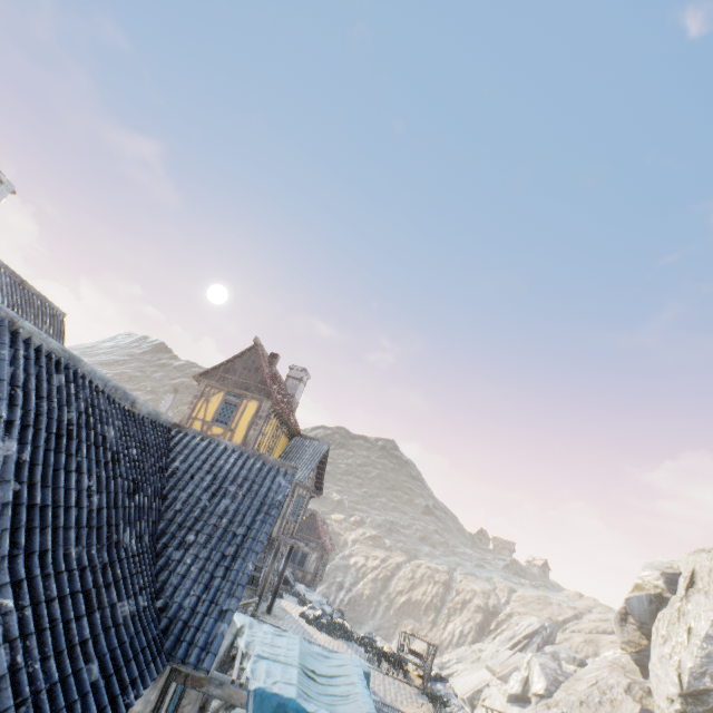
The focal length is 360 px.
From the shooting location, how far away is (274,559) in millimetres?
19297

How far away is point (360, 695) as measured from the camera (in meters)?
6.39

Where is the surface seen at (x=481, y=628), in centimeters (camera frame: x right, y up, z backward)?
(1858, -4038, -5284)

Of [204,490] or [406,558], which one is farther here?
[406,558]

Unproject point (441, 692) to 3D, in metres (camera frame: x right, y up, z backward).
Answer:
(4.20, -16.55, -17.56)

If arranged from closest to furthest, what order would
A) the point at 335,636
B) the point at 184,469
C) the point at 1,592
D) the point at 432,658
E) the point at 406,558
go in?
the point at 1,592, the point at 184,469, the point at 432,658, the point at 335,636, the point at 406,558

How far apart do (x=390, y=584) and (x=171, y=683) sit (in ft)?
218

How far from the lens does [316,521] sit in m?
34.0

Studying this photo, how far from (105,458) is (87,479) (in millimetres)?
514

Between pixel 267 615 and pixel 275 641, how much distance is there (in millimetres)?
15663

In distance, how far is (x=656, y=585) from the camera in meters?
31.1

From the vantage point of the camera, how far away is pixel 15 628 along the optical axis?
2.75m

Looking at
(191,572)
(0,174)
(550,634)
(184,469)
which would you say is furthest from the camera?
(550,634)

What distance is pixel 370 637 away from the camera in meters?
22.0

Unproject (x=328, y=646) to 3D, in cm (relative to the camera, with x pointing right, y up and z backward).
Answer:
(-147, -1501, -1844)

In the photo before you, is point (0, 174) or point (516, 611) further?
point (516, 611)

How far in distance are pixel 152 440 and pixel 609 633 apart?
239 ft

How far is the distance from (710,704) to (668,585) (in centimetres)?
968

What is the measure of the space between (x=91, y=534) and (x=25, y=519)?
1.15m

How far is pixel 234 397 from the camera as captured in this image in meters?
18.6

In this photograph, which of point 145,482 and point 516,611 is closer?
point 145,482

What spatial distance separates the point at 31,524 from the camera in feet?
11.0

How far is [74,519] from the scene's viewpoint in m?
3.96
